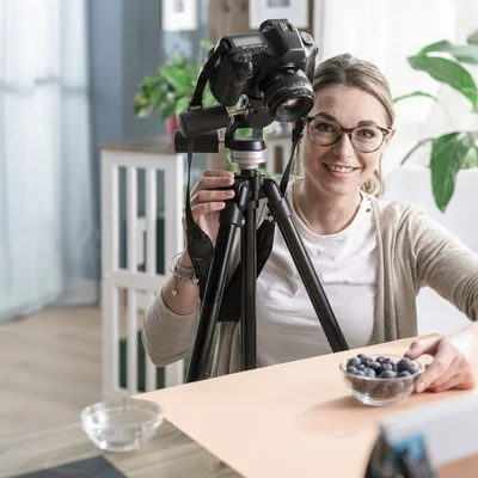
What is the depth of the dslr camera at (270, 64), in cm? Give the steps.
Edge pixels: (209, 76), (313, 76)
Physical size ≈ 16.4 cm
Apparent size = 313 - 209 = 104 px
Focal length ≈ 980 px
Distance = focal length · physical size / apparent size = 980 · 16.4 / 104 = 154.5 cm
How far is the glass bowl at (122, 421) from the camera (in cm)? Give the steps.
Edge pixels: (82, 429), (163, 418)
Physical size ≈ 9.9 cm
Apparent size = √((163 - 82)² + (429 - 418)²) = 82 px
Distance = focal length · physical size / apparent size = 980 · 9.9 / 82 = 118.3 cm
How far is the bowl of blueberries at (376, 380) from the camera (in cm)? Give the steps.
Edge pixels: (339, 364), (421, 372)
Physical size ≈ 11.1 cm
Apparent size = √((421 - 339)² + (372 - 364)²) = 82 px
Distance = focal length · physical size / apparent size = 980 · 11.1 / 82 = 132.7 cm
